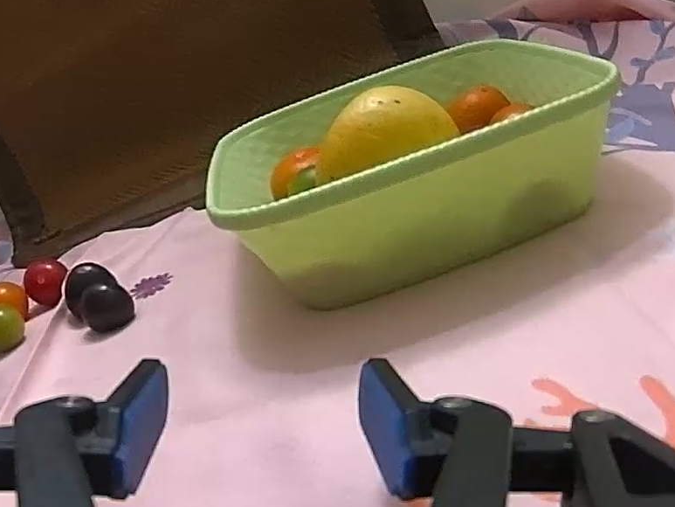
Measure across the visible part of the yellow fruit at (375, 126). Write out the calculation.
Real size ≈ 5.1 cm
Opposite edges: (320, 146), (439, 104)
Apparent size = √((439 - 320)² + (146 - 104)²) = 126 px
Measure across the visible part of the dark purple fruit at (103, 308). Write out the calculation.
Real size ≈ 2.8 cm
Opposite edges: (79, 308), (134, 308)
Apparent size = 134 - 79 = 55 px
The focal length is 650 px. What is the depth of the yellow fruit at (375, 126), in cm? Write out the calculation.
Distance = focal length × real size / apparent size = 650 × 5.1 / 126 = 26.3 cm
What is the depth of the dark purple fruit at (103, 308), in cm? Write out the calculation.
Distance = focal length × real size / apparent size = 650 × 2.8 / 55 = 33.1 cm
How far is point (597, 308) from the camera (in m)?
0.190
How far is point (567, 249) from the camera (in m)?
0.227
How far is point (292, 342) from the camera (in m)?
0.246
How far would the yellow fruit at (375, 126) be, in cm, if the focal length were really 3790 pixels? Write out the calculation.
Distance = focal length × real size / apparent size = 3790 × 5.1 / 126 = 153.4 cm
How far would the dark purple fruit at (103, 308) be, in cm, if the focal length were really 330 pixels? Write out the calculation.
Distance = focal length × real size / apparent size = 330 × 2.8 / 55 = 16.8 cm
